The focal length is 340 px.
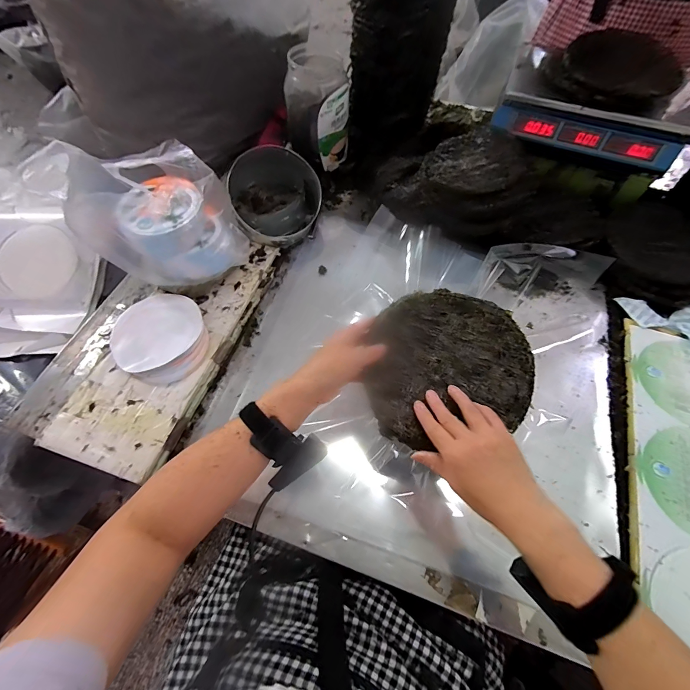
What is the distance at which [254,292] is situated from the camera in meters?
0.622

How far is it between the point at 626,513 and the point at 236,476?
0.517 metres

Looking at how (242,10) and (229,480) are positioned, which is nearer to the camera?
(229,480)

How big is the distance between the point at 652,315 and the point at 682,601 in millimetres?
446

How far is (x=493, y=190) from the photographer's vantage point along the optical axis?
0.597 meters

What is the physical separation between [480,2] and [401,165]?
7.171ft

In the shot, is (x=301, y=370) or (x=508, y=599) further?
(x=508, y=599)

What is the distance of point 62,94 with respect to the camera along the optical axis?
1.126 meters

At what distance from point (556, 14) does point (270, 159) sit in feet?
2.711

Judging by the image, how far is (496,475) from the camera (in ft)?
1.040

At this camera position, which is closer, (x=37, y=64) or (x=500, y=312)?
(x=500, y=312)

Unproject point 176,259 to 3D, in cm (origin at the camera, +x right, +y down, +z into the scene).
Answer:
(-27.4, -13.9, 54.4)

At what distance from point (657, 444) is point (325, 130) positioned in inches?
32.22

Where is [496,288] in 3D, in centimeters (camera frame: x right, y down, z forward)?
(29.0, -10.8, 64.5)

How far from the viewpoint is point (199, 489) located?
1.054 feet

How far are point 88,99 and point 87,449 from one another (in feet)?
3.097

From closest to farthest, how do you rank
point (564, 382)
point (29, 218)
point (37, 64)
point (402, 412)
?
point (402, 412), point (564, 382), point (29, 218), point (37, 64)

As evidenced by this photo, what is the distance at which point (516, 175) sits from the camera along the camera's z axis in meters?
0.600

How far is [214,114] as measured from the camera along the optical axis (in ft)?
2.738

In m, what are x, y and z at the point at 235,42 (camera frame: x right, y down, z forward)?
(-0.234, -0.646, 0.715)

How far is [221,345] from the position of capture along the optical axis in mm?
562

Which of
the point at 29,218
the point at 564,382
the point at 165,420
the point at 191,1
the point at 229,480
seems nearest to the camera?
the point at 229,480

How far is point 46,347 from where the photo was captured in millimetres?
680
